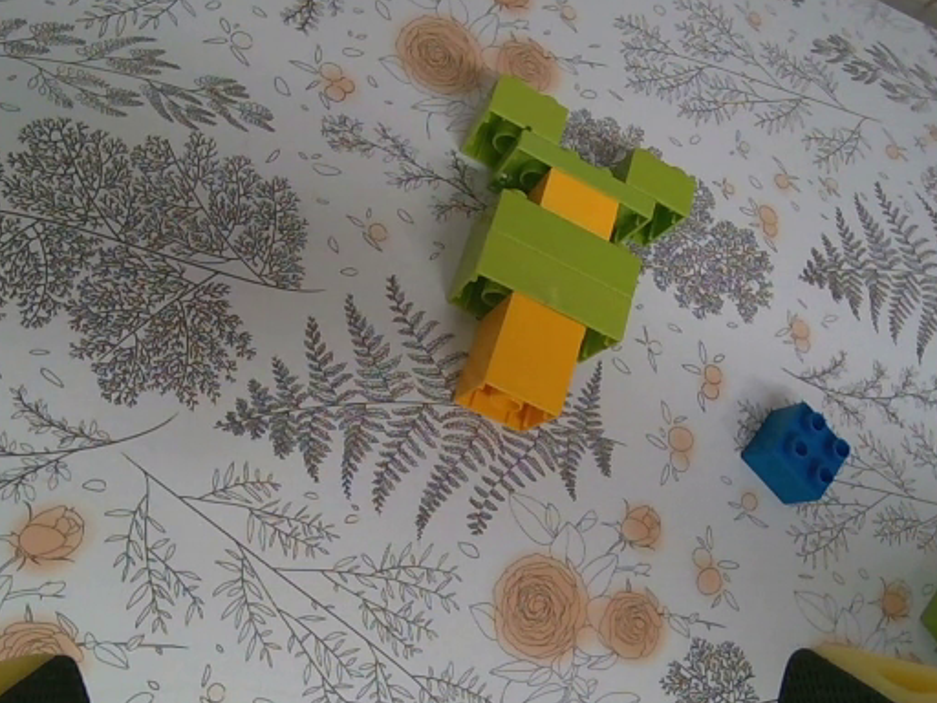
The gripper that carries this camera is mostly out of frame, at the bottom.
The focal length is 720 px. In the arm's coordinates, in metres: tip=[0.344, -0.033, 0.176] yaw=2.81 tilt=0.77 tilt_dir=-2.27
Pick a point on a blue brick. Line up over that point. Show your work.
Blue brick: at (796, 454)
Where the gripper would land: (274, 640)
Gap right in the picture ≈ 0.217 m
Gap up in the picture ≈ 0.071 m
Picture right, in the arm's axes = (cos(yaw), sin(yaw)) = (cos(2.81), sin(2.81)) = (-0.946, 0.326)
Picture up, in the arm's axes = (-sin(yaw), cos(yaw)) = (-0.326, -0.946)
Move = gap right · picture right + gap up · picture up = 0.217 · (-0.946, 0.326) + 0.071 · (-0.326, -0.946) = (-0.228, 0.004) m
Goal = tip + move = (0.344, -0.033) + (-0.228, 0.004) = (0.116, -0.029) m
Distance to move = √((-0.228)² + 0.004²) = 0.228 m
Lined up already (within 0.02 m)? 0.228 ≥ 0.02, so no
